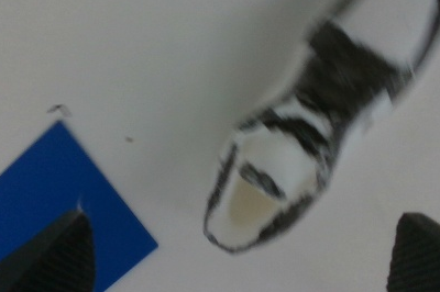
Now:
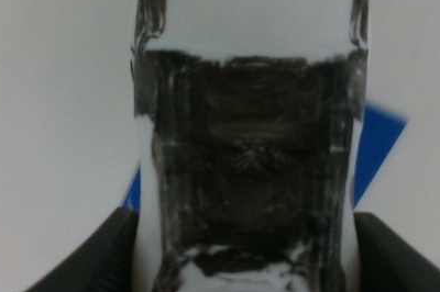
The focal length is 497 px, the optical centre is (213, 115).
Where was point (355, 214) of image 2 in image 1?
on the gripper
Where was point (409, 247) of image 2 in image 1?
on the gripper
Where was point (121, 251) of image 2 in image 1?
on the gripper
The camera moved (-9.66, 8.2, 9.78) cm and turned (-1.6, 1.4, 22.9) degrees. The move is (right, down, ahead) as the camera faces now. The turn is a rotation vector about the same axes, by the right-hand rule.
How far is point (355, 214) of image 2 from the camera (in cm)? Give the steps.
Match in image 1: it moves with the camera, so can't triangulate
Depth by eye ≈ 11.8 cm
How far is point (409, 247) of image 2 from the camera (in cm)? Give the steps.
Match in image 1: it moves with the camera, so can't triangulate
Depth by eye ≈ 9.8 cm
